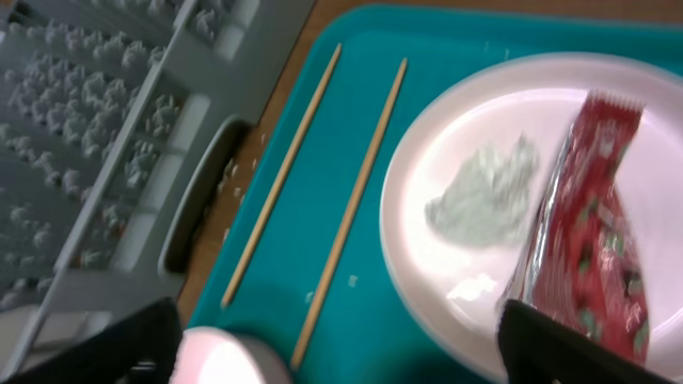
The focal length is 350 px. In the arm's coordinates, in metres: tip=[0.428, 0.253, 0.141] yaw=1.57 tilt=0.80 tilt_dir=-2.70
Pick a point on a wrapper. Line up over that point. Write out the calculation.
Wrapper: at (577, 281)
Spot straight below the gripper: (424, 303)
Offset right in the picture ~ 0.080 m
Offset up in the picture ~ 0.012 m
Picture right, in the arm's axes = (cos(yaw), sin(yaw)) = (cos(1.57), sin(1.57)) = (0.001, 1.000)
Picture up, in the arm's axes = (-sin(yaw), cos(yaw)) = (-1.000, 0.001)
Move = offset right * picture right + offset up * picture up = 0.080 * (0.001, 1.000) + 0.012 * (-1.000, 0.001) = (-0.012, 0.080) m
Goal = tip + move = (0.428, 0.253) + (-0.012, 0.080) = (0.416, 0.333) m
Length of the move = sqrt((-0.012)**2 + 0.080**2) = 0.081 m
Lined up before moving (within 0.02 m)? 0.081 >= 0.02, so no
